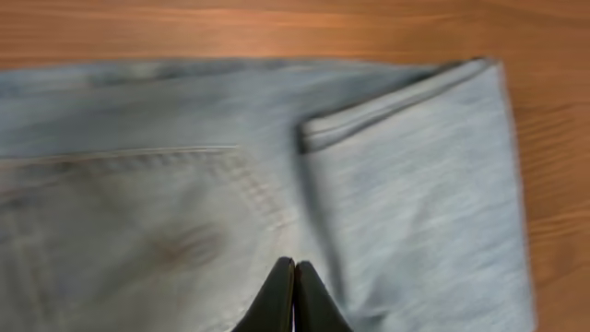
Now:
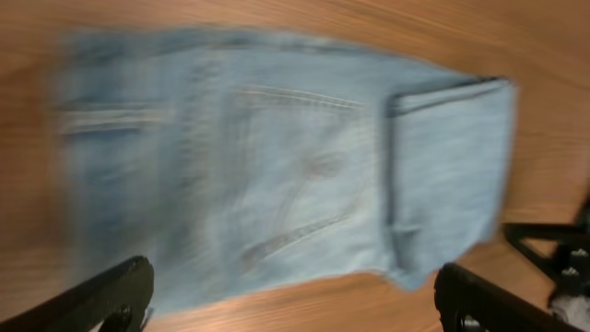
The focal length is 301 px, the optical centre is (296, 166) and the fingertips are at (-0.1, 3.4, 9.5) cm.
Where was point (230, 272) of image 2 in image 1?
out of view
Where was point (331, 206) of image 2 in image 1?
[222, 301]
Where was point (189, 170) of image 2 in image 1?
out of view
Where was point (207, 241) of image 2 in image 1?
out of view
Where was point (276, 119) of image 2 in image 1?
[79, 197]
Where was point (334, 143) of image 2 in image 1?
[202, 211]
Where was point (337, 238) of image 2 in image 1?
out of view
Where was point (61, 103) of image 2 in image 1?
out of view
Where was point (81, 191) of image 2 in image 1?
out of view
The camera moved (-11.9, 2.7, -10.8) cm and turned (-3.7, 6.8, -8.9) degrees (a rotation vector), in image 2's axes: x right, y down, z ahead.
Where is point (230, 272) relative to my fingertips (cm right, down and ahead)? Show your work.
In image 1: out of view, so can't triangulate
Depth by eye ≈ 26.4 cm
Right of the camera = (x − centre x) × depth ÷ focal length = (230 − 296) × 26.4 ÷ 301 = -5.8 cm
Down from the camera = (y − centre y) × depth ÷ focal length = (272 − 166) × 26.4 ÷ 301 = 9.3 cm
From the fingertips = (right, down, depth) − fingertips = (-5.8, 9.3, 26.4) − (-0.1, 3.4, 9.5) = (-5.7, 5.9, 16.9) cm
Would the fingertips close on that exact spot? no
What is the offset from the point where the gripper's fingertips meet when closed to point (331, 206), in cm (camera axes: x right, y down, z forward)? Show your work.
In image 1: (222, 301)
Lens distortion: small
Corrected for the turn = (222, 301) rotated by (3.7, -6.8, 8.9) degrees = (166, 267)
Shift in x = 166 − 331 = -165 px
Pixels from centre = 166 − 296 = -130 px
Depth = (focal length × move right − pixels from centre × move ahead) ÷ shift = (301 × (-11.9) − (-130) × (-10.8)) ÷ (-165) = (-3581.9 − 1404) ÷ (-165) = -4985.9 ÷ (-165) = 30.2 cm
Right of the camera = (x − centre x) × depth ÷ focal length = (331 − 296) × 30.2 ÷ 301 = 3.5 cm
Down from the camera = (y − centre y) × depth ÷ focal length = (206 − 166) × 30.2 ÷ 301 = 4.0 cm
From the fingertips = (right, down, depth) − fingertips = (3.5, 4.0, 30.2) − (-0.1, 3.4, 9.5) = (3.6, 0.6, 20.7) cm
Would the fingertips close on that exact spot? no
